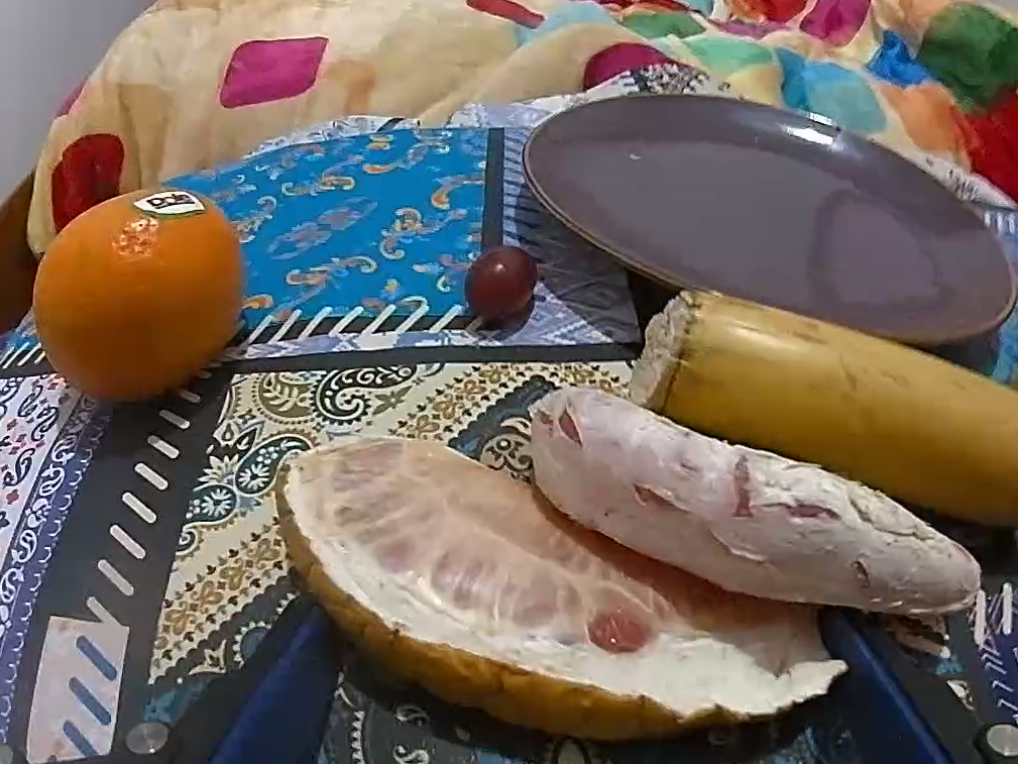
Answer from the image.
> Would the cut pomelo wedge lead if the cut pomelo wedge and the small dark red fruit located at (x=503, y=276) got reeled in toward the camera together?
yes
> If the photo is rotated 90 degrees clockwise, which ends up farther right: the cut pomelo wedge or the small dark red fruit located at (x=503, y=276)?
the small dark red fruit
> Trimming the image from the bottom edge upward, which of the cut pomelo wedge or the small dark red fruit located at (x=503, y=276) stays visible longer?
the small dark red fruit
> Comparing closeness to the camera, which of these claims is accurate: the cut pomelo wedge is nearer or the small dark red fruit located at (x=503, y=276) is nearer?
the cut pomelo wedge is nearer
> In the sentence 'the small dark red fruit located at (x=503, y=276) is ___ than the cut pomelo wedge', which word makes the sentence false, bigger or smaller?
bigger
